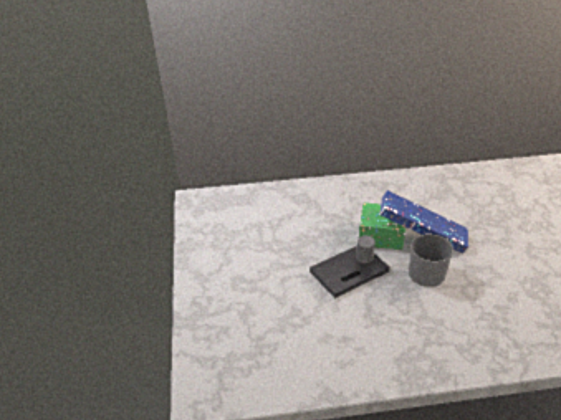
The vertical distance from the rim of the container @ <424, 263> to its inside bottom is 5.9 centimetres.
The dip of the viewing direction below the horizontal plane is 38°.
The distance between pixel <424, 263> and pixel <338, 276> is 15.0 centimetres.
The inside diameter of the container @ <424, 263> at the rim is 6.9 centimetres.
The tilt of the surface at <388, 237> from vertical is 2°.
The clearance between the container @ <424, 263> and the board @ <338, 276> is 3.3 centimetres.
